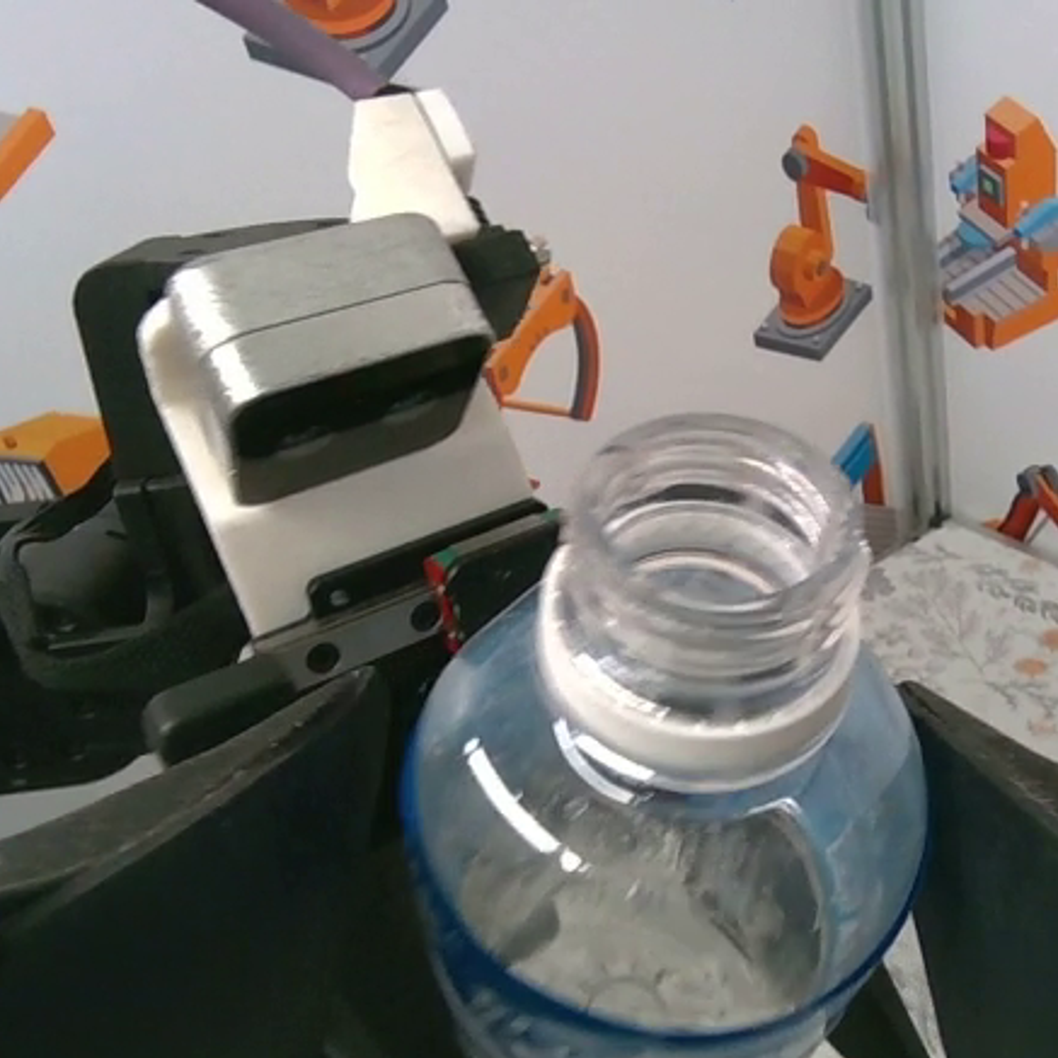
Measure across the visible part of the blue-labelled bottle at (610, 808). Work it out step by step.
True size ≈ 5.8 cm
Opposite edges: (412, 854), (913, 739)
Size in the image = sqrt((913 - 412)^2 + (854 - 739)^2) = 514 px
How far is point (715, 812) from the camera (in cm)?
9.4
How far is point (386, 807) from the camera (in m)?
0.16
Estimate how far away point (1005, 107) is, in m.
0.70
